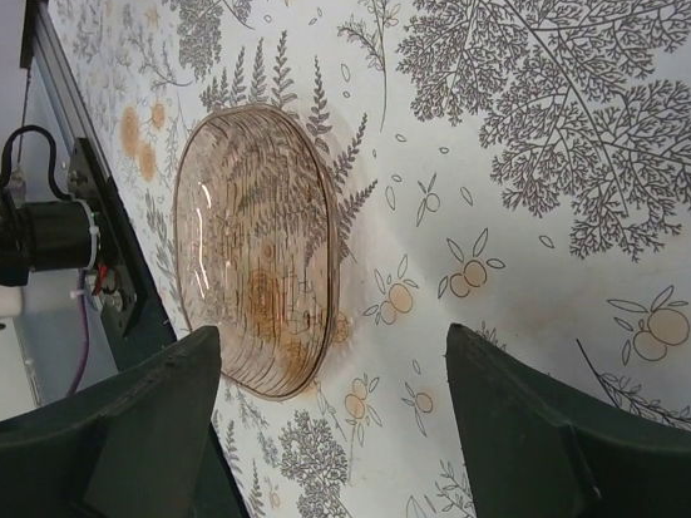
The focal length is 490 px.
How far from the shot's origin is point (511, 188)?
0.16 metres

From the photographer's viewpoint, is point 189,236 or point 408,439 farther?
point 189,236

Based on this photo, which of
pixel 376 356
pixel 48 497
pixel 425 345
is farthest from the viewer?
pixel 376 356

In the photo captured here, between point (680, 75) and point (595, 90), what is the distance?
21 millimetres

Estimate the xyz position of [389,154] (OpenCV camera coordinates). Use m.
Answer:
(0.018, -0.042, 0.201)

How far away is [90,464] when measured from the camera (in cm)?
7.0

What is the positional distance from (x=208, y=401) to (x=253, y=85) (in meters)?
0.19

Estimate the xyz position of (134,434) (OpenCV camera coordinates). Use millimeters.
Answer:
(-37, 31, 85)

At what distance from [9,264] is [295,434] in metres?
0.28

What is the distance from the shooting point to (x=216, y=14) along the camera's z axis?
28.6 cm

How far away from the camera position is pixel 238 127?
272 millimetres

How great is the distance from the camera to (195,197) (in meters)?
0.32

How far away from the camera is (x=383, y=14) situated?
197mm

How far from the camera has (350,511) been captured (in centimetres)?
23.7

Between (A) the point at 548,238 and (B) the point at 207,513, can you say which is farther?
(B) the point at 207,513

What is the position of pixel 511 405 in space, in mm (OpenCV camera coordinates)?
(31, 28, 93)

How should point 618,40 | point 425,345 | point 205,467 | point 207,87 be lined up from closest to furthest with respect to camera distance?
point 618,40
point 425,345
point 207,87
point 205,467

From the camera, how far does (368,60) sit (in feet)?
0.67

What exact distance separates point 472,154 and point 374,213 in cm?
5.1

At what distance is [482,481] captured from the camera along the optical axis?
111 mm

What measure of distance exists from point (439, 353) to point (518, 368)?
0.09m

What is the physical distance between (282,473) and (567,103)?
0.768ft

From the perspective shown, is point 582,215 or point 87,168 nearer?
point 582,215
